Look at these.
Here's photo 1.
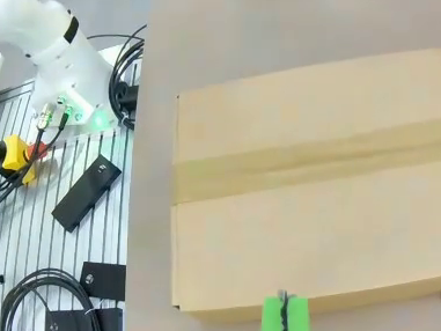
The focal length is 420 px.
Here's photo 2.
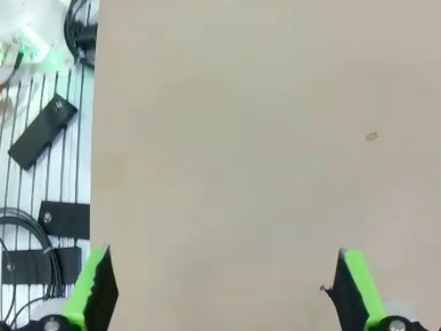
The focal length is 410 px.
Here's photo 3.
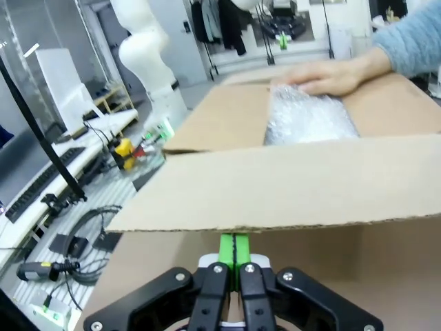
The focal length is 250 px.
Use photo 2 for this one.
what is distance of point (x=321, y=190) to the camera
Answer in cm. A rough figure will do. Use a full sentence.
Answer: In camera coordinates, point (x=321, y=190) has a depth of 46 cm.
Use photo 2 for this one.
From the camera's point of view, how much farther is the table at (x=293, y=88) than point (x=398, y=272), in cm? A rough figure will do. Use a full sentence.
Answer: The additional distance from the camera to the table at (x=293, y=88), beyond point (x=398, y=272), is 9 cm.
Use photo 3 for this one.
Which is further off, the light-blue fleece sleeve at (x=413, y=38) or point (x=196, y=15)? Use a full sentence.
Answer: Checking the light-blue fleece sleeve at (x=413, y=38) against point (x=196, y=15), the farther from the camera turns out to be point (x=196, y=15).
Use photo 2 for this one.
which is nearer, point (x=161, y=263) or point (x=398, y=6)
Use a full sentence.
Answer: Point (x=161, y=263) and point (x=398, y=6) differ in depth, and the closer of them is point (x=161, y=263).
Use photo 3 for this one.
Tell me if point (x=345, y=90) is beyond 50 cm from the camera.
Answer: no
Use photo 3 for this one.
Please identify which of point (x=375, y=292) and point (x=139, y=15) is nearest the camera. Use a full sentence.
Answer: Measured from the camera, the closer of point (x=375, y=292) and point (x=139, y=15) is point (x=375, y=292).
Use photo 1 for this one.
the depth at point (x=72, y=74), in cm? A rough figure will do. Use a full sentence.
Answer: Looking through the camera, point (x=72, y=74) is about 75 cm away.
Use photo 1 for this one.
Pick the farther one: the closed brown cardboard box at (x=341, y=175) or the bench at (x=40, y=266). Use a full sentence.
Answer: Between the closed brown cardboard box at (x=341, y=175) and the bench at (x=40, y=266), the one lying at greater depth is the bench.
